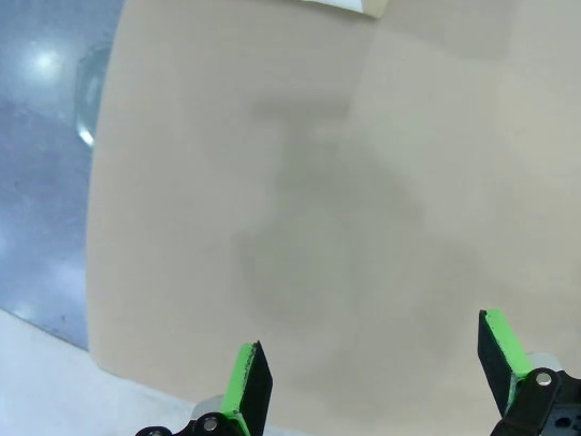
- the spot at pixel (106, 323) z-depth: 391 millimeters
- distance to the spot at pixel (16, 177) minus distance to the spot at pixel (340, 5): 1102 millimeters
- depth reading for the spot at pixel (55, 235): 1414 millimeters
- dist the spot at pixel (340, 5) to the spot at pixel (55, 235): 1543 millimeters
